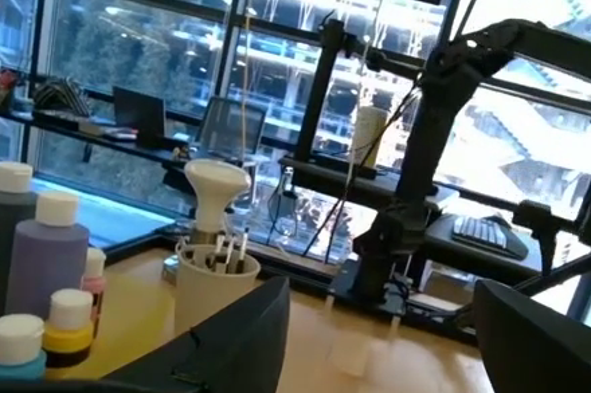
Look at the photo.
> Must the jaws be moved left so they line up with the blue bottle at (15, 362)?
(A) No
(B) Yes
(B) Yes
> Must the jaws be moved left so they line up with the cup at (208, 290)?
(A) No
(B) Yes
(B) Yes
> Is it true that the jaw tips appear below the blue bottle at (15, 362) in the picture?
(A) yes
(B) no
(B) no
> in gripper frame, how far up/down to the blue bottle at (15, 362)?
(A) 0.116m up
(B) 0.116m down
(B) 0.116m down
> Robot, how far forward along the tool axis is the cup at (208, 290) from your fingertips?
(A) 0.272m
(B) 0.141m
(A) 0.272m
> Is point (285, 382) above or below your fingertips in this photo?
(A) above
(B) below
(B) below
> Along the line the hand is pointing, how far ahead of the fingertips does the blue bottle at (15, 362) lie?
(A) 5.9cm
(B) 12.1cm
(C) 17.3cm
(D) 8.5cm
(B) 12.1cm
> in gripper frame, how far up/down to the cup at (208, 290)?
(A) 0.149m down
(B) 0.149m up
(A) 0.149m down
